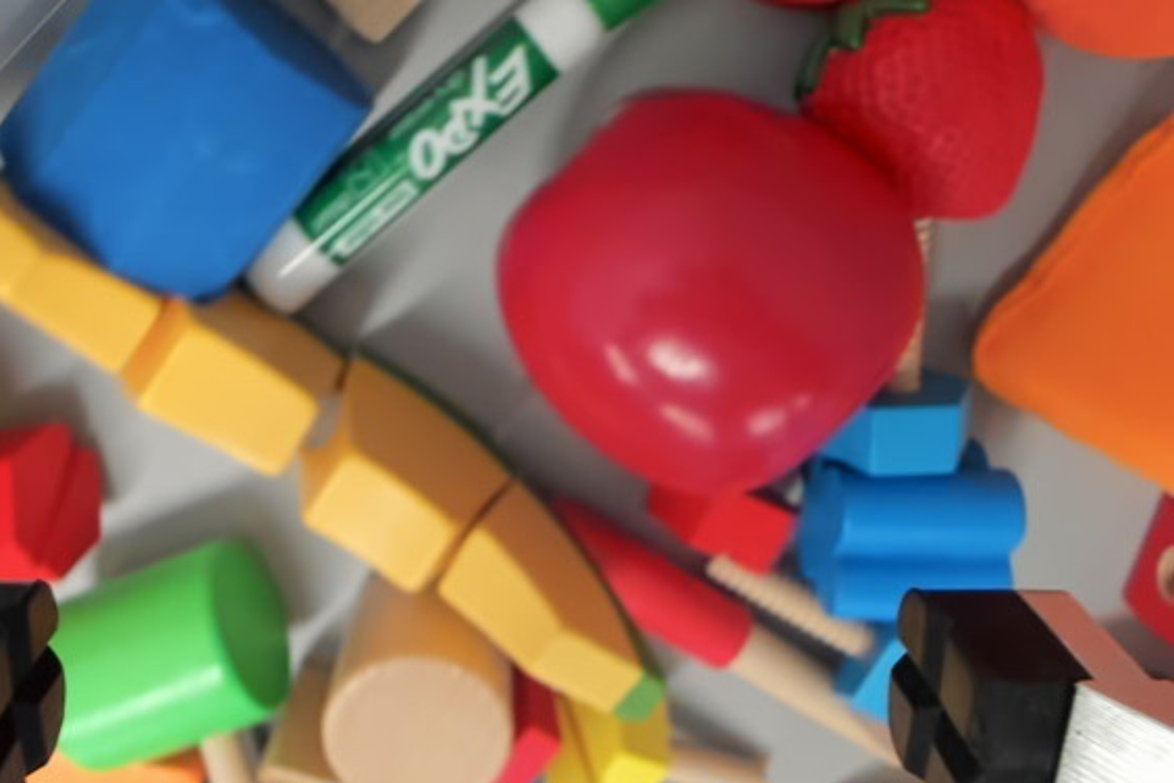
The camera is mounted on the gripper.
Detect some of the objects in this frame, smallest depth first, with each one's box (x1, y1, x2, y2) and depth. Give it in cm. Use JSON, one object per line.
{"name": "red toy apple", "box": [499, 93, 923, 492], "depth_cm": 18.0}
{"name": "blue wooden block", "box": [821, 370, 968, 476], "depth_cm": 23.1}
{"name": "orange toy fruit", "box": [975, 118, 1174, 490], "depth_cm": 23.5}
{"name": "blue wooden block", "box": [798, 442, 1026, 582], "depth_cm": 23.5}
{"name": "natural wooden cylinder", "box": [889, 218, 933, 395], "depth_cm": 23.9}
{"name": "blue wooden block", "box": [835, 627, 906, 723], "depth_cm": 25.4}
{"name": "natural wooden cylinder", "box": [706, 557, 875, 658], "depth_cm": 26.5}

